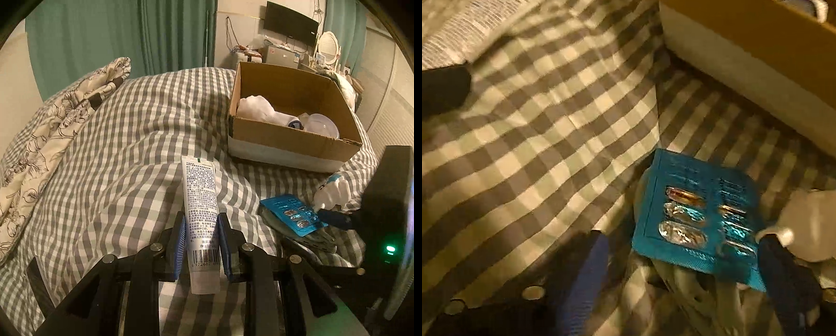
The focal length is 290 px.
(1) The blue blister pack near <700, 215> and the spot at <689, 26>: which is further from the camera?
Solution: the spot at <689, 26>
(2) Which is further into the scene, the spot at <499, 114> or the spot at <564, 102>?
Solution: the spot at <564, 102>
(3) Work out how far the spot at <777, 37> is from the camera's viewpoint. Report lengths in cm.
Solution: about 12.1 centimeters
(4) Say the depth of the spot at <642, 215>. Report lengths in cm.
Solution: about 13.1 centimeters
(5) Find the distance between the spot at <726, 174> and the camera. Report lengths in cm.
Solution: about 16.8 centimeters
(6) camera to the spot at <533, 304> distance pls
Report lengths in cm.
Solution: about 7.5 centimeters
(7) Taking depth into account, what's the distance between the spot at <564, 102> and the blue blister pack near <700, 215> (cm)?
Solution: about 9.7 centimeters
